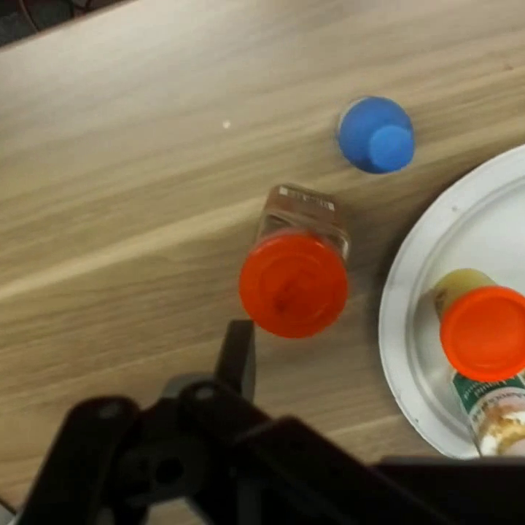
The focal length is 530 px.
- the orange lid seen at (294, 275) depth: 21.0 centimeters
